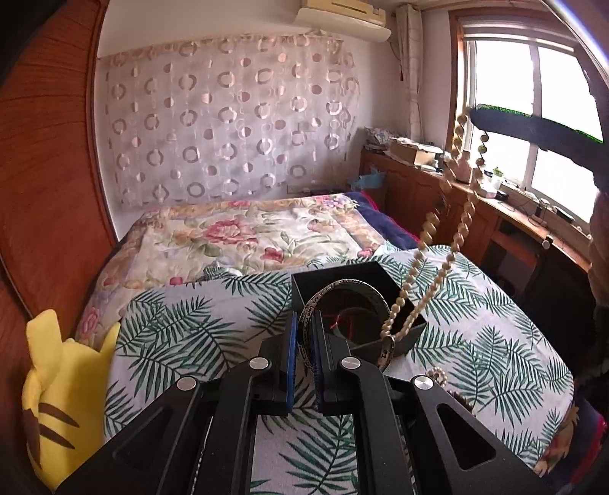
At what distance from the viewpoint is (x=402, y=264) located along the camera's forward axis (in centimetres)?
42.0

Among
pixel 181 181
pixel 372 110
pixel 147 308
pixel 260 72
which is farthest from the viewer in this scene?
pixel 372 110

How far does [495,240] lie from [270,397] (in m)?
1.465

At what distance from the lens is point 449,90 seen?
1302mm

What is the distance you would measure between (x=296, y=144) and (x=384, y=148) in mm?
793

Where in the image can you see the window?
(533, 109)

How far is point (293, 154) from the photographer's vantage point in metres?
1.944

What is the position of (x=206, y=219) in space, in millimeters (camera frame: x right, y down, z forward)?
(-530, -216, 1181)

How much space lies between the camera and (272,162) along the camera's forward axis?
1935 mm

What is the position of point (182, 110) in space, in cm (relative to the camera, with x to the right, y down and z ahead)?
(-98.0, -119.4, 141.6)

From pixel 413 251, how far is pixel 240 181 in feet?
5.925

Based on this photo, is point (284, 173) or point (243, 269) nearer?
point (243, 269)

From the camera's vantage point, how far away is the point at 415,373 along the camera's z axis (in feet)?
0.771

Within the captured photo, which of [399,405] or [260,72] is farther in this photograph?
[260,72]

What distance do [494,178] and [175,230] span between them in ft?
6.701

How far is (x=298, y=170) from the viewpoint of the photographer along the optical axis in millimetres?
2036

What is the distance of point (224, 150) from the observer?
5.694 feet

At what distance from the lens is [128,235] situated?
1.001 m
